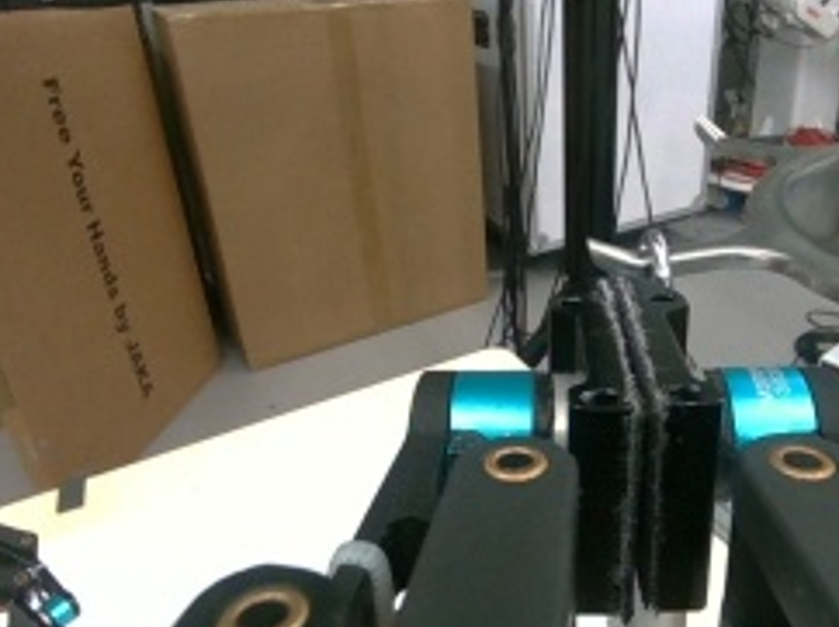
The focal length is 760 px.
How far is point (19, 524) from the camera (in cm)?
63.4
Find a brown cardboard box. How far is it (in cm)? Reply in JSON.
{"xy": [327, 98], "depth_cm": 181.8}
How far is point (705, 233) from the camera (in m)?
2.710
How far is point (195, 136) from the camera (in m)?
1.675
